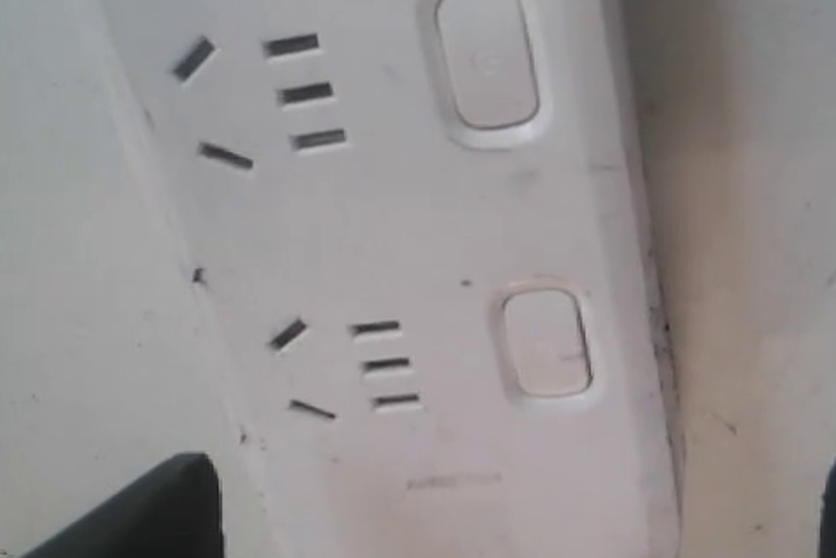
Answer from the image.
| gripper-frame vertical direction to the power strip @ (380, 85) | Up |
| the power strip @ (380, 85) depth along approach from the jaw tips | 1.6cm |
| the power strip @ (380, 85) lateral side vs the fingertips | Left |
